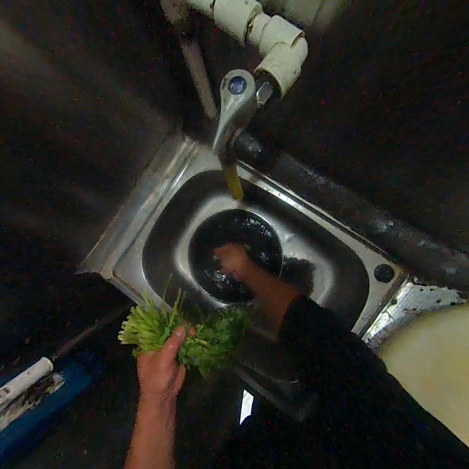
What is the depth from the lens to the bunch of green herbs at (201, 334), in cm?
36.7
